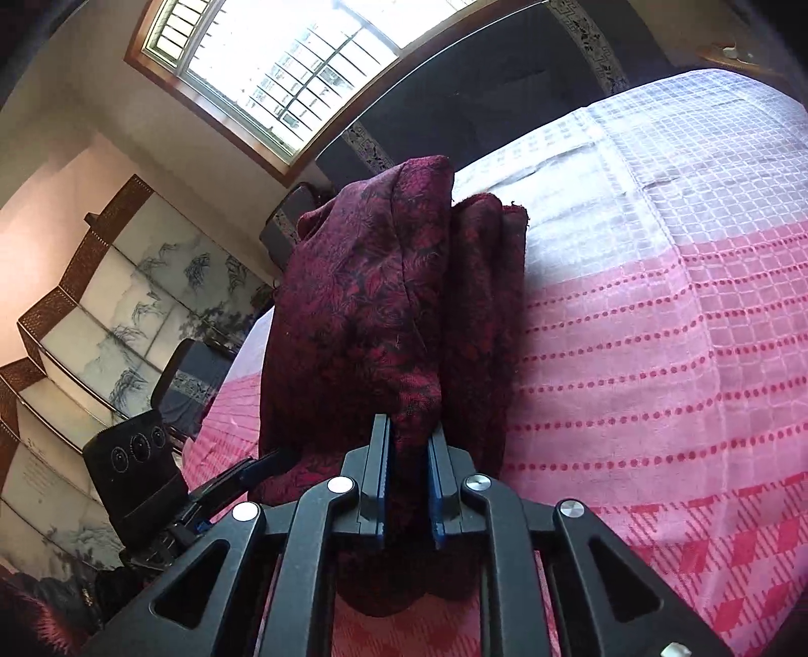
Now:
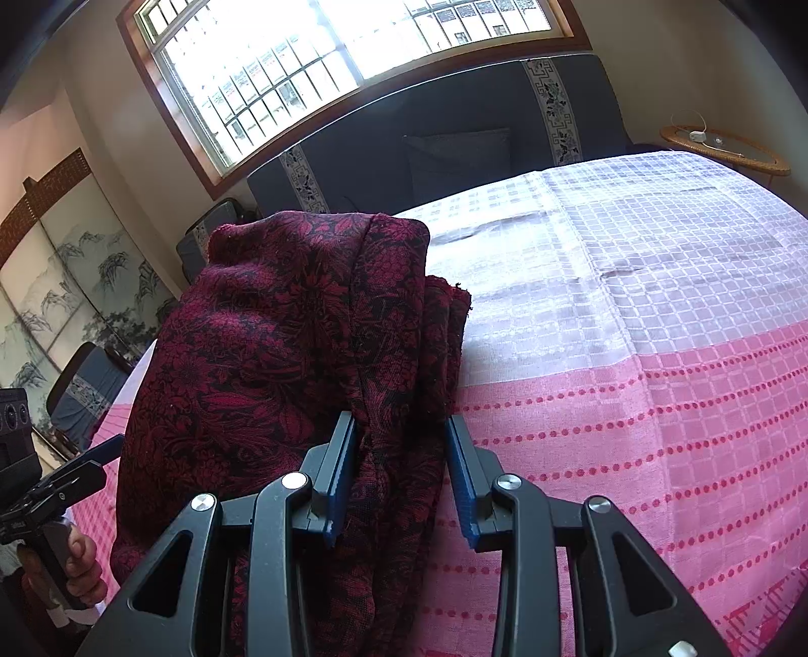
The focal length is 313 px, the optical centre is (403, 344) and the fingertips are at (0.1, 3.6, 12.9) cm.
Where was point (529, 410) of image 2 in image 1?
[593, 297]
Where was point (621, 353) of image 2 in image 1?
[663, 245]
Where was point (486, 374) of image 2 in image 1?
[558, 275]
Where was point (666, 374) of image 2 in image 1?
[702, 258]
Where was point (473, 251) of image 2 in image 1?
[538, 185]
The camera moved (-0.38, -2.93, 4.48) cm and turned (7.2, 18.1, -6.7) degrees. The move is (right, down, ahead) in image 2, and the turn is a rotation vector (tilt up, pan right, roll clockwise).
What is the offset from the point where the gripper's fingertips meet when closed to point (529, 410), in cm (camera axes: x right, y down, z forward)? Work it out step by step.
Match in image 1: (593, 297)
Lens distortion: too large to triangulate
Estimated depth ≈ 14.7 cm
Right of the camera ≈ 6.4 cm
Down from the camera ≈ 3.3 cm
From the fingertips = (right, down, depth) − fingertips = (6.4, 3.3, 14.7) − (0.1, 3.6, 12.9) = (6.3, -0.3, 1.8) cm
Would the fingertips close on that exact spot? no
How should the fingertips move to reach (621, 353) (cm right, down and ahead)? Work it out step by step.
Match in image 1: (663, 245)
Lens distortion: too large to triangulate
Estimated depth ≈ 14.1 cm
Right of the camera ≈ 12.0 cm
Down from the camera ≈ 0.5 cm
From the fingertips = (right, down, depth) − fingertips = (12.0, 0.5, 14.1) − (0.1, 3.6, 12.9) = (11.9, -3.1, 1.2) cm
Would the fingertips close on that exact spot? no
